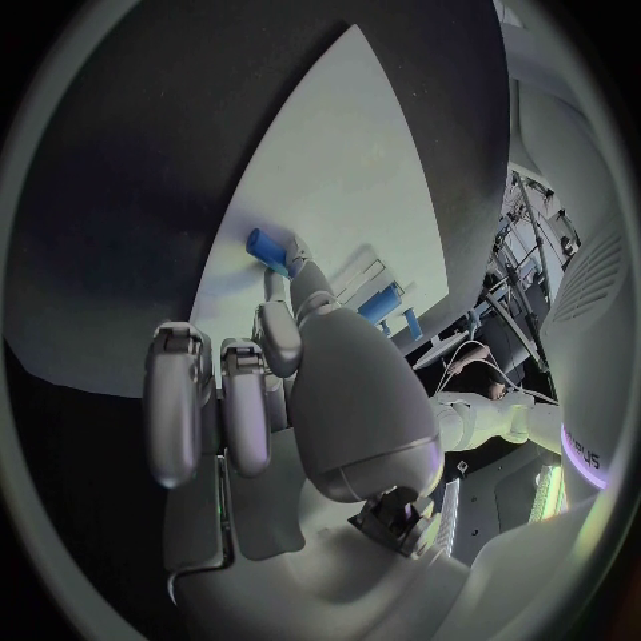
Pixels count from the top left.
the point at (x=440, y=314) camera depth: 16 in
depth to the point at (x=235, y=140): 3 in
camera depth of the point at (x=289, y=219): 4 in
